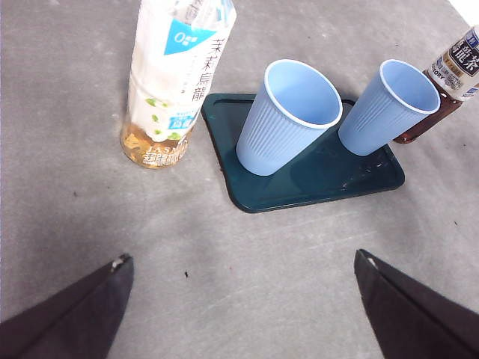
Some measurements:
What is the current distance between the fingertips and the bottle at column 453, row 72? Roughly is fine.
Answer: 428 mm
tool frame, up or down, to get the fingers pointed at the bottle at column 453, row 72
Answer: up
